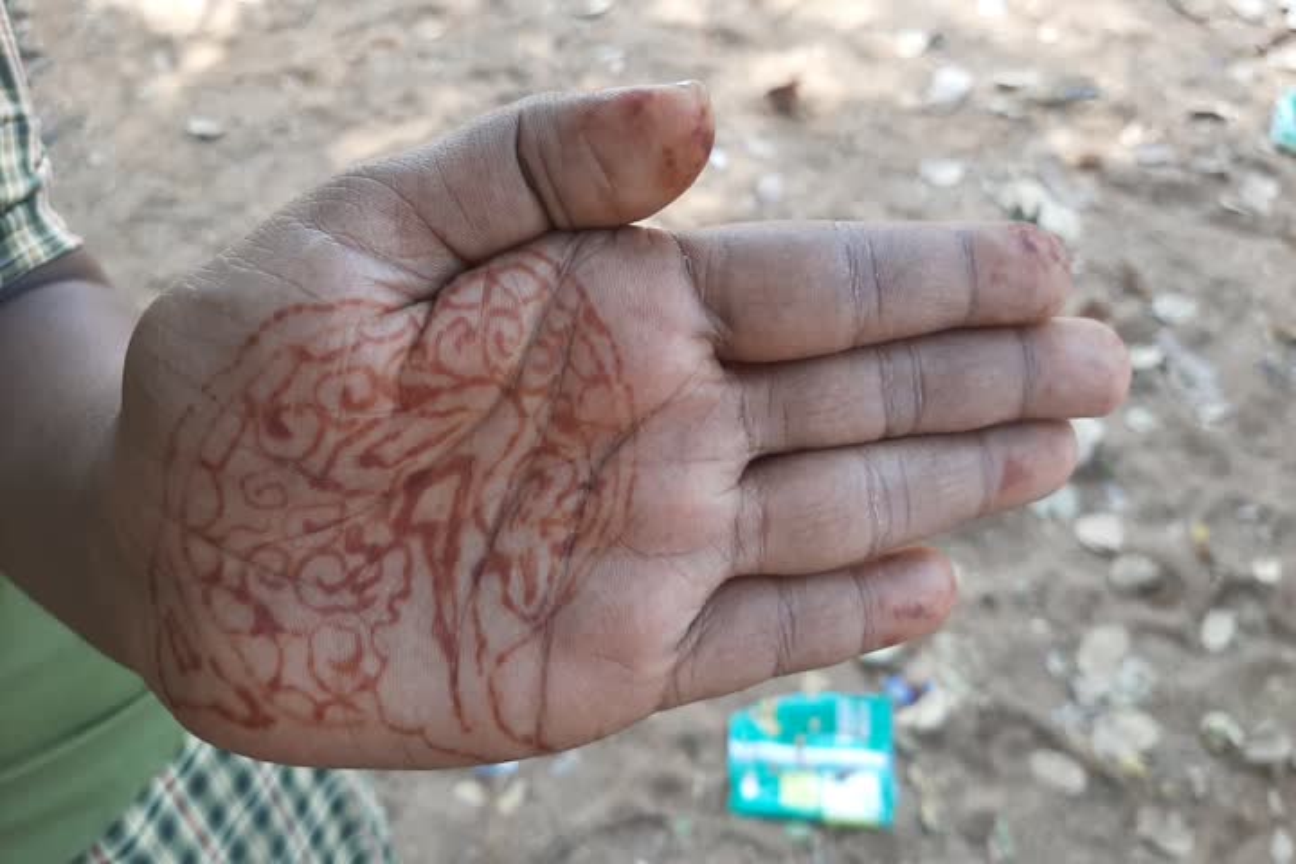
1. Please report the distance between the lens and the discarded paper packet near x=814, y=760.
approx. 938 mm
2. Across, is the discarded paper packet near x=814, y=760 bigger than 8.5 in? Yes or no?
no
